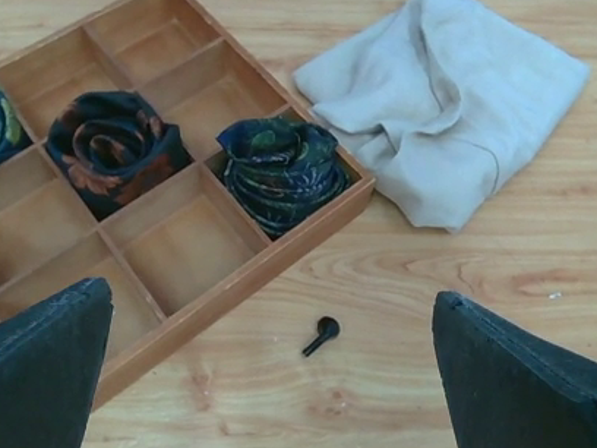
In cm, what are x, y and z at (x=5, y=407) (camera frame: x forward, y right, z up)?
(9.2, -4.9, -3.1)

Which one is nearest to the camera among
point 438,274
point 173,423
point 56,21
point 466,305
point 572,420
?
point 572,420

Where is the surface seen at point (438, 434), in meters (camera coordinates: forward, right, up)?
(0.379, 0.092, -0.138)

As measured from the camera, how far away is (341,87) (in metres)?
0.465

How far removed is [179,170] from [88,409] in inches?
11.15

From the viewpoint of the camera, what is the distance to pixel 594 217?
460mm

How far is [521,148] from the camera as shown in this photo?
0.446 metres

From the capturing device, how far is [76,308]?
0.411 feet

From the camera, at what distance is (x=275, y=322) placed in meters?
0.406

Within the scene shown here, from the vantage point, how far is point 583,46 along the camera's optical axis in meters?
0.544

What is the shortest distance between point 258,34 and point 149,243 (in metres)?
0.229

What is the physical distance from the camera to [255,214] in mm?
401

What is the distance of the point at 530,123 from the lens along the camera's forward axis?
463 mm

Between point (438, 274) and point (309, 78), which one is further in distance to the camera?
point (309, 78)

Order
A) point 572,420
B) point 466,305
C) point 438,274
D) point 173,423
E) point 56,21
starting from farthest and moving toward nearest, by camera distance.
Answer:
1. point 56,21
2. point 438,274
3. point 173,423
4. point 466,305
5. point 572,420

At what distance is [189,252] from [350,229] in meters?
0.124

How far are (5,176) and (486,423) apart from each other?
1.272 ft

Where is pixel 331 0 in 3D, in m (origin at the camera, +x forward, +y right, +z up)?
(0.551, 0.031, 0.214)

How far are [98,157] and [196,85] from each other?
0.365 ft

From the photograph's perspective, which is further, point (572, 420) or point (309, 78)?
point (309, 78)

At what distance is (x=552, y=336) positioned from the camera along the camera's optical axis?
0.414 metres

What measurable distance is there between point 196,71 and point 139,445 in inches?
11.24
